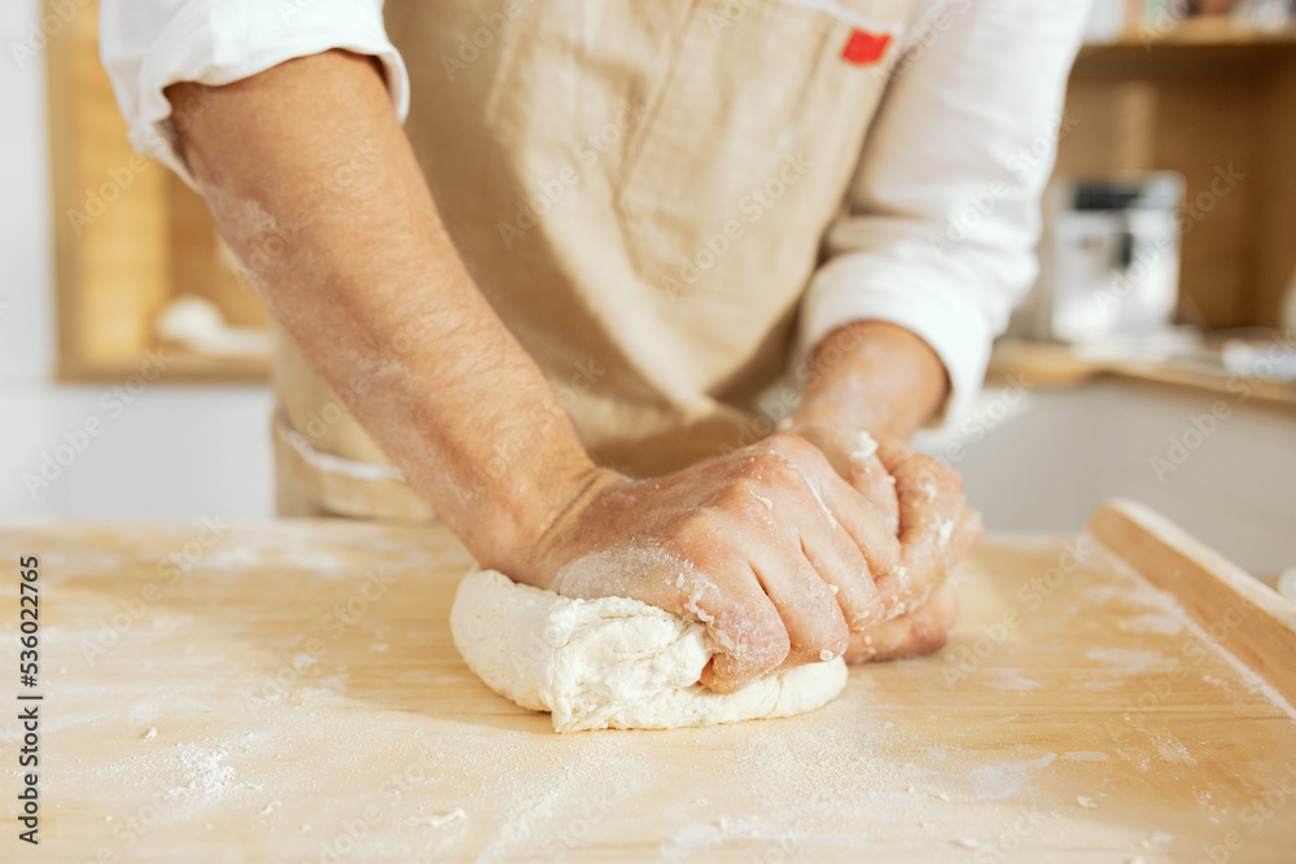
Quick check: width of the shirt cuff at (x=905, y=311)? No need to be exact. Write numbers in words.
four inches
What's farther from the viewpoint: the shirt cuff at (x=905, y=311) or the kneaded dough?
the shirt cuff
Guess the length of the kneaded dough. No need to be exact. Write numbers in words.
six inches
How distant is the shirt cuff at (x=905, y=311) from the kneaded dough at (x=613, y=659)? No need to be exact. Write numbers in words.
twelve inches
